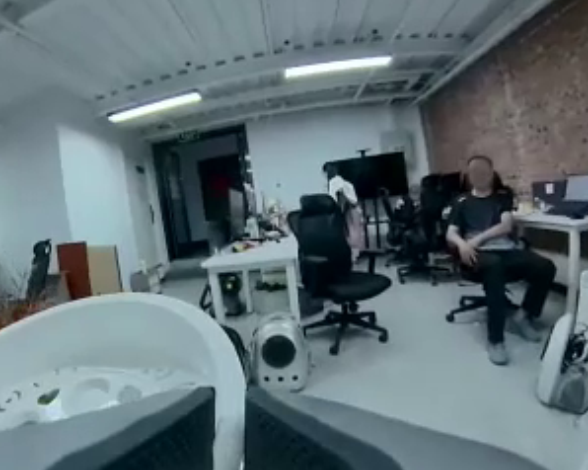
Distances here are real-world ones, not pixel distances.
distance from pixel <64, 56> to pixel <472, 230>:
396 centimeters
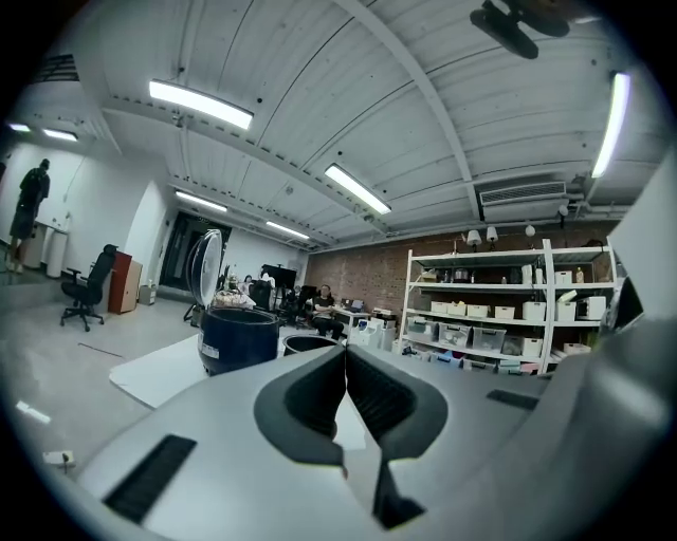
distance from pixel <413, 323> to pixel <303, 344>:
206 centimeters
